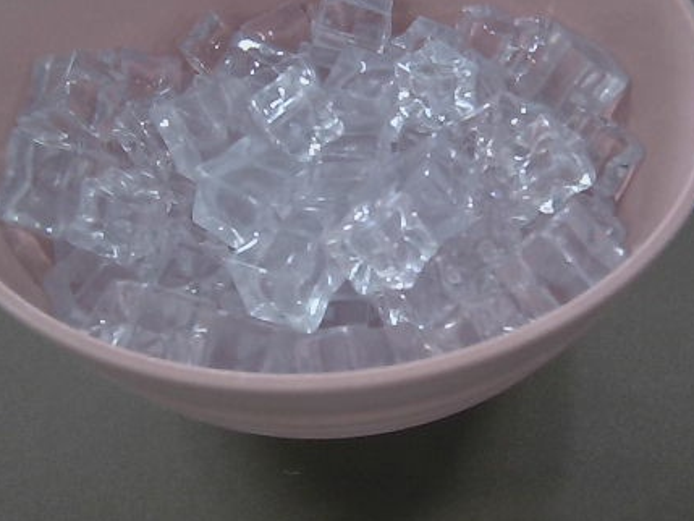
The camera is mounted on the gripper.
Q1. Find the depth of point (68,468). Use millimetres.
A1. 232 millimetres.

Q2. Using depth, how far is point (68,468) from point (672,224)? Use millimetres.
A2. 185 millimetres.

Q3. Which object, point (672,224) or point (47,28), has more distance to the camera?
A3. Point (47,28).

Q4. Camera distance of point (413,235)? Use millimetres.
A4. 190 millimetres.

Q5. Report the depth value at point (4,358). Use millimetres.
A5. 256 millimetres.

Q6. For this image, determine the depth of point (104,452). Use millimetres.
A6. 235 millimetres.

Q7. Distance between point (413,235) and point (47,28) please
Use millimetres.
A7. 134 millimetres.

